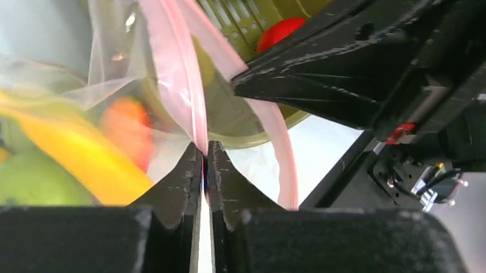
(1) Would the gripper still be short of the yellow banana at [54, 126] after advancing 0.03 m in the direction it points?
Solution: Yes.
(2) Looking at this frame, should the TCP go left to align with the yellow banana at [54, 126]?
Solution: Yes.
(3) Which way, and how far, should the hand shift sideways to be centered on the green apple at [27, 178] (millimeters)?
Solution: Roughly 141 mm to the left for the green apple at [27, 178].
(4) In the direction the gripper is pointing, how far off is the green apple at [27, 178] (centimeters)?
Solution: The green apple at [27, 178] is 5 cm ahead.
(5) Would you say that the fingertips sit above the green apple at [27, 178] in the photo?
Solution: Yes.
